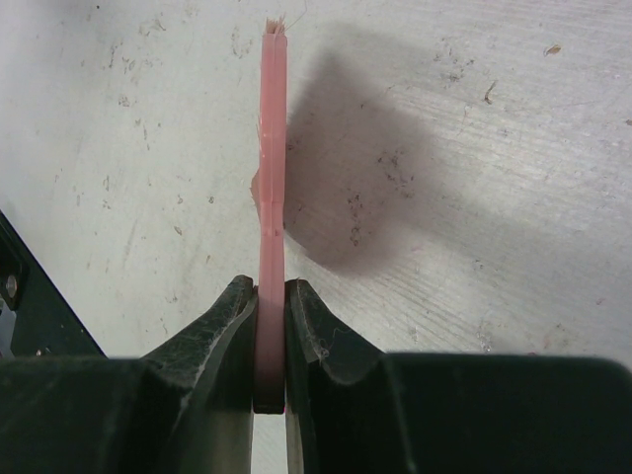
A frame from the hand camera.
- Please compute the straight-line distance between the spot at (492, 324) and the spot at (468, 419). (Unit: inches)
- 7.3 inches or so.
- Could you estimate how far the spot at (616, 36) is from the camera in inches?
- I'd say 7.0 inches.
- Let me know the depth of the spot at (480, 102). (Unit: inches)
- The spot at (480, 102) sits about 8.1 inches away.
